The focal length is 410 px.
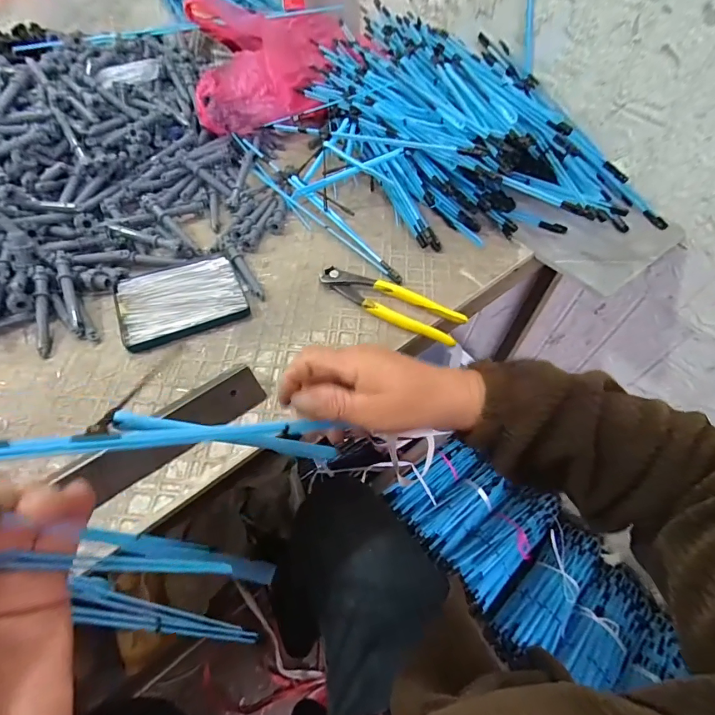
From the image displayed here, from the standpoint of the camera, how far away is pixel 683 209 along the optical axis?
0.550 metres

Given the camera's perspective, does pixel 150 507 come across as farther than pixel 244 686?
No

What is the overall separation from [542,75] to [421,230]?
0.340 m

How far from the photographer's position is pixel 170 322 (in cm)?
42.8

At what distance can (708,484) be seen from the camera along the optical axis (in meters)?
0.249

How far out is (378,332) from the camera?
1.430ft

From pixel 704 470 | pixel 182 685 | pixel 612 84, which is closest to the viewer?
pixel 704 470

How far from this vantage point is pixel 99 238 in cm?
46.2

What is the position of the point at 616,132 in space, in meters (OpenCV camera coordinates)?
(0.356, -0.309, 0.567)

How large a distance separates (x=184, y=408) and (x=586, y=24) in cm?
67.7

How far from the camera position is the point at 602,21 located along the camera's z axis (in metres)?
0.521

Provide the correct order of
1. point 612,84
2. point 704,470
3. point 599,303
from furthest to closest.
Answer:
point 599,303 > point 612,84 > point 704,470

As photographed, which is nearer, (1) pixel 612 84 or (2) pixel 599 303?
(1) pixel 612 84

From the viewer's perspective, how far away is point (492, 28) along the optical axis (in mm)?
621

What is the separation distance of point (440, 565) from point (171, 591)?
1.838ft

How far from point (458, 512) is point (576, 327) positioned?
1.731ft

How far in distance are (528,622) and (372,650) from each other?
628mm

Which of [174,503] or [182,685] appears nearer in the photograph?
[174,503]

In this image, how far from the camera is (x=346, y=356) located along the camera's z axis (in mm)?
269

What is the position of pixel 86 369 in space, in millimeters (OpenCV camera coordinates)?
(-263, 12, 400)

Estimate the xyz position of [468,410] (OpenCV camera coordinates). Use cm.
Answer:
(7.3, 3.5, 27.1)

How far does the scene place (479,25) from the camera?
0.633 metres

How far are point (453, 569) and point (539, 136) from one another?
855mm
